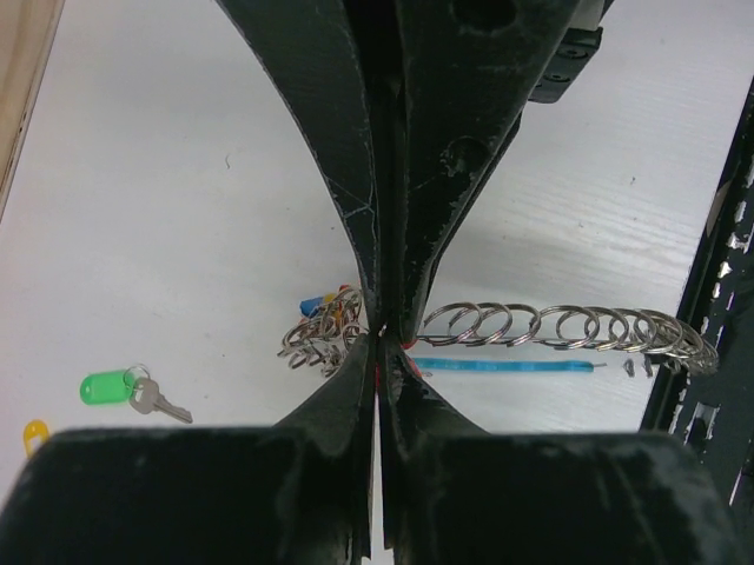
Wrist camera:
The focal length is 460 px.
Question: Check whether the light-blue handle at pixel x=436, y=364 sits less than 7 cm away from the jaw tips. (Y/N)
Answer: N

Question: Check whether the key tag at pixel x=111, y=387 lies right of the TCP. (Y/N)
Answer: N

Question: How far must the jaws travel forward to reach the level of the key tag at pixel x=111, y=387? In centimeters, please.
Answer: ~7 cm

